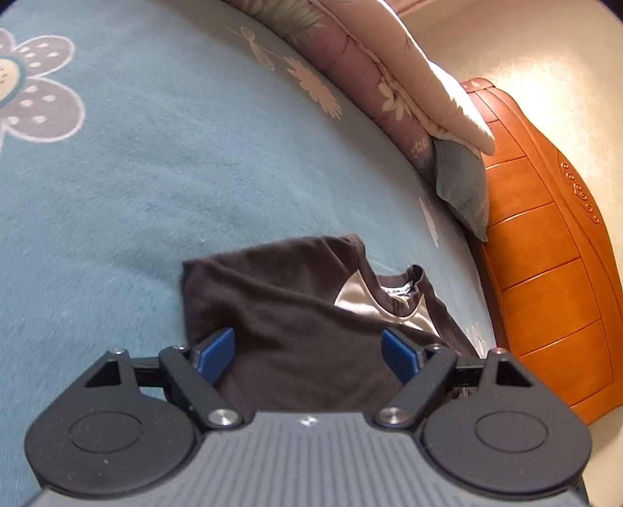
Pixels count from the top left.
greater camera distance (the pale satin panel located at x=351, y=300, the dark grey garment located at x=296, y=307) ... pale satin panel
Euclidean distance the blue bedsheet located at x=155, y=156 to the dark grey garment located at x=296, y=307 (millimetres) ... 135
d(the wooden headboard located at x=553, y=250, point x=489, y=192) (millimetres) ... 378
